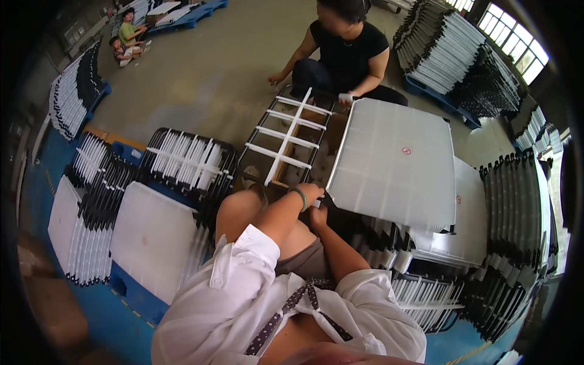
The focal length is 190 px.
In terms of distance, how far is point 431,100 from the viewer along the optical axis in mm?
1405

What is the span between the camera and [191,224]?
68.7 centimetres

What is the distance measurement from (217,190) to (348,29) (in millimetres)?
935

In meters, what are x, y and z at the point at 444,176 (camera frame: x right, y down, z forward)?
(0.558, -0.033, 0.500)

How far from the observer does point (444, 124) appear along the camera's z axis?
0.582 m

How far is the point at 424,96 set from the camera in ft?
4.553

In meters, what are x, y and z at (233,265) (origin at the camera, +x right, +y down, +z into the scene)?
(-0.080, 0.116, 0.245)

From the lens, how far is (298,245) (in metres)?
0.474

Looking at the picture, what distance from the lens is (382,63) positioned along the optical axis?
0.728 metres

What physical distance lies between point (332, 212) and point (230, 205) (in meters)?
0.522

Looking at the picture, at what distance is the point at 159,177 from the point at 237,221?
0.647 m

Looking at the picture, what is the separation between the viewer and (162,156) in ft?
2.696

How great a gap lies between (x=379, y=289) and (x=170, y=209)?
0.810 meters

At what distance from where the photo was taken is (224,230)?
1.565 feet

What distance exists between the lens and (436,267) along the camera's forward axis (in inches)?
28.39

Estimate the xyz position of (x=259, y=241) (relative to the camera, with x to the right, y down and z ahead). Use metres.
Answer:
(-0.051, 0.095, 0.306)

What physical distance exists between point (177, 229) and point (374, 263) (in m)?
0.773

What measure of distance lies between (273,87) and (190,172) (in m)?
0.824
